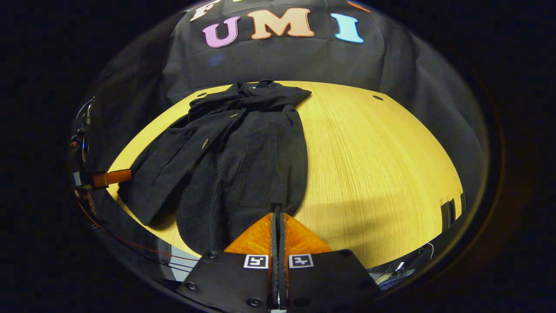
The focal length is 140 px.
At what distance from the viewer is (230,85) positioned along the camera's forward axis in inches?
23.17

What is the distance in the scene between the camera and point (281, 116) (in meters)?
0.292

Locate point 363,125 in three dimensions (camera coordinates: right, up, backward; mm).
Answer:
(200, 113, -265)

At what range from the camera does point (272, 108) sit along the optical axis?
0.316 m

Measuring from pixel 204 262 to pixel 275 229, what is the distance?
67 mm

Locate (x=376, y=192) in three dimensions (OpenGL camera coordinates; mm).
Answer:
(135, -34, -154)

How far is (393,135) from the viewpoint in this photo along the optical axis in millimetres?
237

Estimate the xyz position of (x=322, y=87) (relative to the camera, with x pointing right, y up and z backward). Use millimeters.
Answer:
(198, 394, -489)

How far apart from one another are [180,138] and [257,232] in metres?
0.285

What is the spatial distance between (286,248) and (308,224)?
6.1 cm

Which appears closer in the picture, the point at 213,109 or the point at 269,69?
the point at 213,109

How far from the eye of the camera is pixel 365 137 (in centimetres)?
23.5

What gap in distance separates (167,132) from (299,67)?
2.453 ft

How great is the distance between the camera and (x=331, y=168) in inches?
7.50

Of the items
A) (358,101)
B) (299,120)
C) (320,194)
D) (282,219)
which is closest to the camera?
(282,219)

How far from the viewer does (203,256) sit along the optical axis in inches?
2.46

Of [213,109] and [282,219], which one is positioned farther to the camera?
[213,109]

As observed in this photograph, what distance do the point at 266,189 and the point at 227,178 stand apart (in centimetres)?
5.3

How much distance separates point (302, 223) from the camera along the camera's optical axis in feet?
0.466

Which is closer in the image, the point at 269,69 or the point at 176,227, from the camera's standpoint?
the point at 176,227

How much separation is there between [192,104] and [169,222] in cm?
35.4

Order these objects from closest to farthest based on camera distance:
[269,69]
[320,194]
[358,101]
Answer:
[320,194] < [358,101] < [269,69]

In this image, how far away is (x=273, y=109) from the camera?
1.044 ft
